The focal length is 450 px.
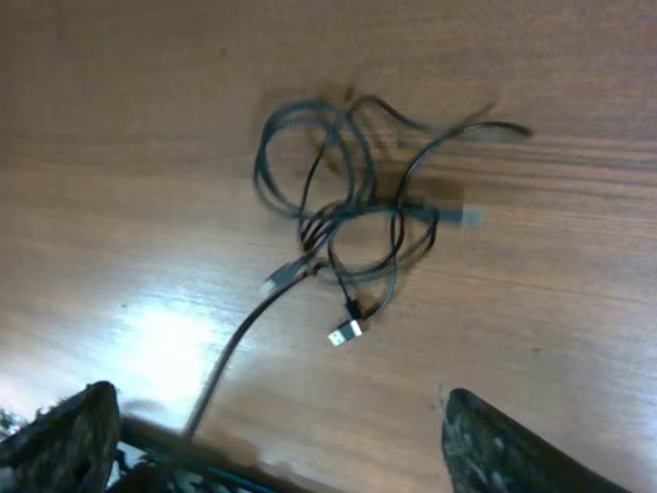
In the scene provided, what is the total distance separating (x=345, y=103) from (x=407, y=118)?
51mm

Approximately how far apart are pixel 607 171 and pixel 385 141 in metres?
0.148

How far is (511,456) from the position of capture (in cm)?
7.1

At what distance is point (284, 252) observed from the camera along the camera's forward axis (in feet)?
1.328

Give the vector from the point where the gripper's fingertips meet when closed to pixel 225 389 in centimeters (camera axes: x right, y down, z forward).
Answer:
(-10.0, 11.7, 36.9)

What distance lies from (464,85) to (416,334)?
7.65 inches

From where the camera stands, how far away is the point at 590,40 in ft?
0.965

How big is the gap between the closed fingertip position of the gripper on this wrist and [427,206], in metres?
0.277

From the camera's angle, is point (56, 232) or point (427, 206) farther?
point (56, 232)

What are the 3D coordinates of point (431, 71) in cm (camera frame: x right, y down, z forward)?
(7.4, -12.7, 33.1)

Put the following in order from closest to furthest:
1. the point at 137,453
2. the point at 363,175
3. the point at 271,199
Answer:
the point at 363,175
the point at 271,199
the point at 137,453

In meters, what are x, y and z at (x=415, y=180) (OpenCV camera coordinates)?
(0.066, -0.051, 0.349)

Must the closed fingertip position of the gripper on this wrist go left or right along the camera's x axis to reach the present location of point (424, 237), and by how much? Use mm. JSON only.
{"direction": "right", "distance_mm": 84}

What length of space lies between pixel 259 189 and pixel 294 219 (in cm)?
4.4

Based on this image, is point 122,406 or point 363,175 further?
point 122,406

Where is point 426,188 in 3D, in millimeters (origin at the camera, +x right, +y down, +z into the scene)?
(74, -44, 348)

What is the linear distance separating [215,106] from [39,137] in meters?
0.262

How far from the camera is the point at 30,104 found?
1.625 feet

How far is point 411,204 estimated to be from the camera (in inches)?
13.95

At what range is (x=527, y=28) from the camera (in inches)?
11.98

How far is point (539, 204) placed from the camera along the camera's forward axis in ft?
1.056

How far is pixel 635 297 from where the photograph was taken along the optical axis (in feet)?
1.024

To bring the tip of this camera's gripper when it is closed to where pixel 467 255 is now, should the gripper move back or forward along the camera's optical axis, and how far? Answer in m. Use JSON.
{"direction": "forward", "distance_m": 0.252}

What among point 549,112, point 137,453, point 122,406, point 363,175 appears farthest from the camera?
point 122,406

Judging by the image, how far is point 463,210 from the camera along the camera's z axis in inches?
13.43

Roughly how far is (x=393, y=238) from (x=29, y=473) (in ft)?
1.058

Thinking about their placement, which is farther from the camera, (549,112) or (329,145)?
(329,145)
